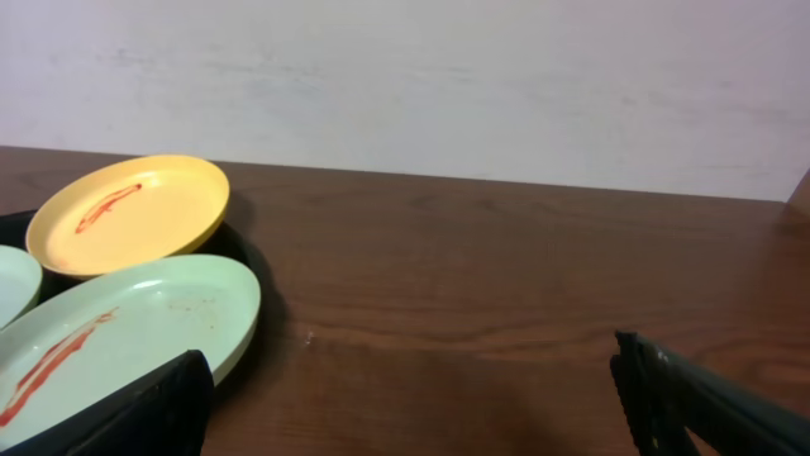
How far apart are the fingertips and the yellow plate seen at (136, 214)? -> about 43.2cm
